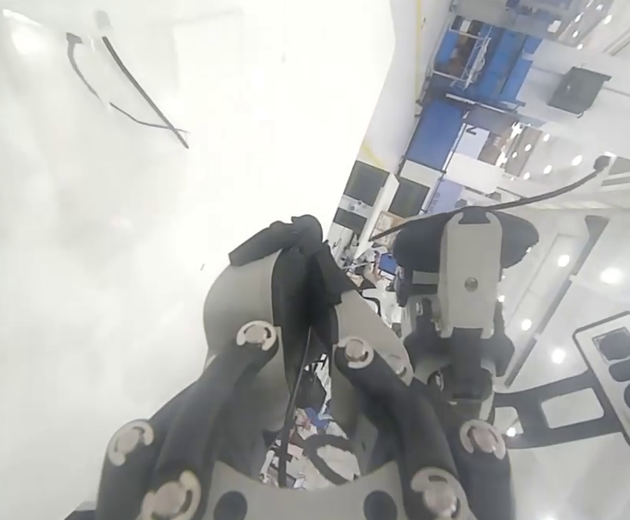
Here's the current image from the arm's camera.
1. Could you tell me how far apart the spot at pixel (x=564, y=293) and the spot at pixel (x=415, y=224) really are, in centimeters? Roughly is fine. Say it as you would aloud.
Six hundred forty-three centimetres
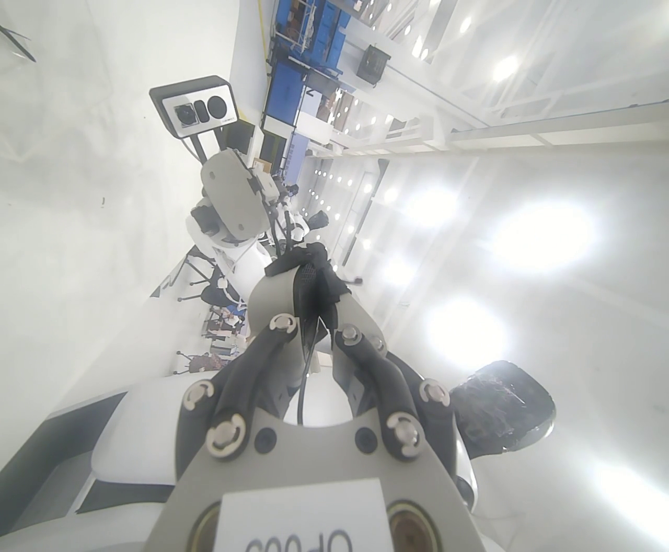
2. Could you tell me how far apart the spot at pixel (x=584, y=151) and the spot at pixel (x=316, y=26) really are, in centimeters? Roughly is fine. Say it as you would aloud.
Four hundred sixty-one centimetres
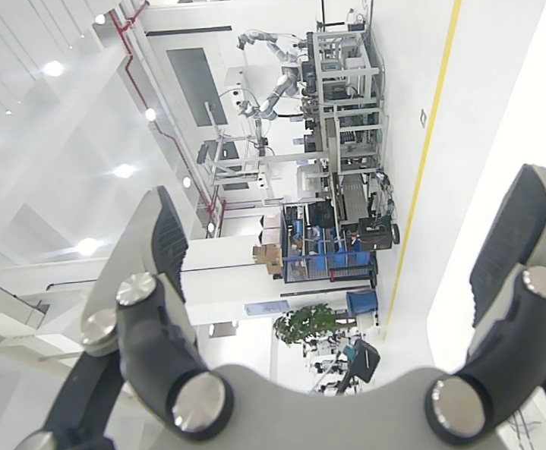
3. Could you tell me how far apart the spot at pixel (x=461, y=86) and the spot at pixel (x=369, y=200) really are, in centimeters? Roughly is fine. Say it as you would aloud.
Two hundred ninety-seven centimetres
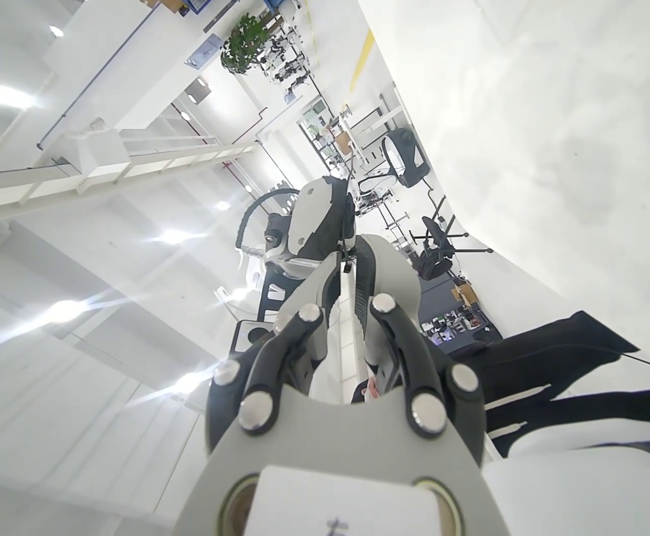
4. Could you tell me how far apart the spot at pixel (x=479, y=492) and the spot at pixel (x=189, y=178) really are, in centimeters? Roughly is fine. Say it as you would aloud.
Seven hundred forty-nine centimetres
